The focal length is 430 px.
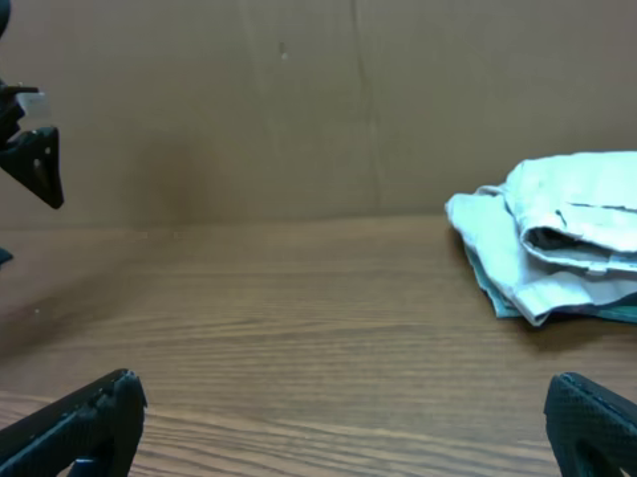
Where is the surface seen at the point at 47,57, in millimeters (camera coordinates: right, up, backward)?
(-399, 267, -652)

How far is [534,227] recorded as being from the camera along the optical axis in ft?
1.090

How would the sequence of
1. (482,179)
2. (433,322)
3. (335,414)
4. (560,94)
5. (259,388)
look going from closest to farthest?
(335,414) < (259,388) < (433,322) < (560,94) < (482,179)

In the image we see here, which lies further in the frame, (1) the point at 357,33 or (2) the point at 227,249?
(2) the point at 227,249

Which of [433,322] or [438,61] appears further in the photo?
[438,61]

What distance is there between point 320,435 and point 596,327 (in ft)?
0.821

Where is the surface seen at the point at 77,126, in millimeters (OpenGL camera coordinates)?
(-380, 178, -700)

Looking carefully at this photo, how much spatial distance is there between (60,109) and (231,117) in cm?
28.8

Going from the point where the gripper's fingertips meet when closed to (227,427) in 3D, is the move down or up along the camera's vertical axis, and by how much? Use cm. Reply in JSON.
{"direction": "down", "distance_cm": 10.9}

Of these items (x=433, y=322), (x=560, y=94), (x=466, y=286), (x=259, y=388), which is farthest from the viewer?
(x=560, y=94)

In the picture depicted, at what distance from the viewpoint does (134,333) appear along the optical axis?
1.534 ft

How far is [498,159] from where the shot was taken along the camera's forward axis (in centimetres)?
56.5

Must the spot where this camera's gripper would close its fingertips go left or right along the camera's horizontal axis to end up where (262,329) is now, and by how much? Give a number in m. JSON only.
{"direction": "left", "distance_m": 0.061}

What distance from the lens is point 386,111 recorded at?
57.0 cm

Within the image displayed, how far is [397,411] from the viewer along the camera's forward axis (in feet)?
1.035

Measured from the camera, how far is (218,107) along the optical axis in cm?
62.3

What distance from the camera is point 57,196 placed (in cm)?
44.6

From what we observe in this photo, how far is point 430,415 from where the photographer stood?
0.306m

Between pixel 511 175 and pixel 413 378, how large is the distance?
10.75 inches

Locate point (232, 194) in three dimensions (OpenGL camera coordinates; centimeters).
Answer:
(-13.4, 7.0, -69.0)

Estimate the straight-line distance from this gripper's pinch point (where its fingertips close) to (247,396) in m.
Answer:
0.284

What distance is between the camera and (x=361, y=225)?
24.47 inches

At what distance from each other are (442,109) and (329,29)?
175 mm

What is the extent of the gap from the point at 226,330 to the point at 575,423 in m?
0.395

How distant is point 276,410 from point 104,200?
1.910 feet

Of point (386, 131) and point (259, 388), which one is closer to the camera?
point (259, 388)

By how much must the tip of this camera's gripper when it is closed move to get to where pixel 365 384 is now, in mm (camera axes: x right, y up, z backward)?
(33, -83, -249)
